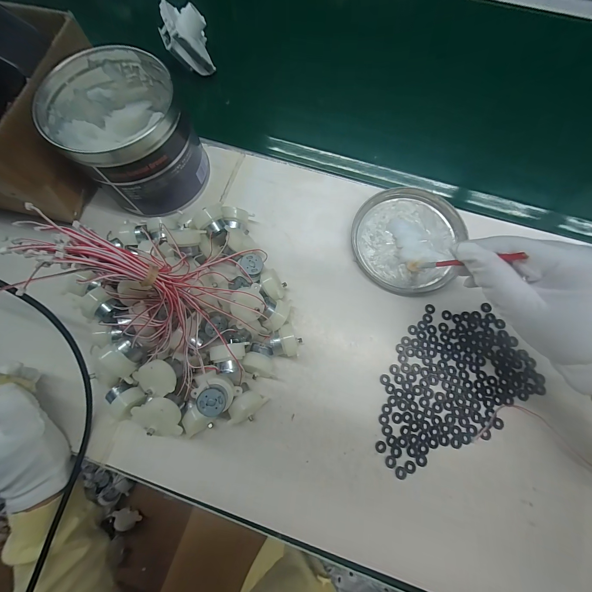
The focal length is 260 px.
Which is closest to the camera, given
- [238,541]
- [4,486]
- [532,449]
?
[4,486]

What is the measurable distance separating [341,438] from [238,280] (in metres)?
0.19

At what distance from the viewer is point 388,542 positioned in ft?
0.76

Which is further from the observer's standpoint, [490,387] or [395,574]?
[490,387]

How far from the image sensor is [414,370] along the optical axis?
0.28 metres

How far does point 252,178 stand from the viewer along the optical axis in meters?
0.34

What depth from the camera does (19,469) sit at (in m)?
0.22

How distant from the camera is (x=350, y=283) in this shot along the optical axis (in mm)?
303

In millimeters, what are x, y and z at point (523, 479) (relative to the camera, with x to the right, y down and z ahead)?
(215, 174, 249)

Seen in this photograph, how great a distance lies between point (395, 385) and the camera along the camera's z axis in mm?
273

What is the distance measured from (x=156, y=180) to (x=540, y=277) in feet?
1.15

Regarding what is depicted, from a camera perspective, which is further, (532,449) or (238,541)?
(238,541)

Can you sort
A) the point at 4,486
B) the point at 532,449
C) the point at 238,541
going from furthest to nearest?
the point at 238,541, the point at 532,449, the point at 4,486

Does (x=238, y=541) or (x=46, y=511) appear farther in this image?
(x=238, y=541)

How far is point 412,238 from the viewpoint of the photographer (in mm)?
309

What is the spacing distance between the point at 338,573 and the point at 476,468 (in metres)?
0.16

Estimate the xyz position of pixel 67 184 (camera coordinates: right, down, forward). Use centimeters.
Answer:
(-25.6, -12.5, 29.5)

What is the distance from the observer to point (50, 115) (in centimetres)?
26.1

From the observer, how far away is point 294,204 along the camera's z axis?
12.92 inches

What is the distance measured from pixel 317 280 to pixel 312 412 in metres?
0.14

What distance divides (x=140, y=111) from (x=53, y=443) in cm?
36.6

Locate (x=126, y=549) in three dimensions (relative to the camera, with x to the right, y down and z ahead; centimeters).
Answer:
(-26.8, 40.1, 41.7)

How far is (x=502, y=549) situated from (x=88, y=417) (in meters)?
0.40
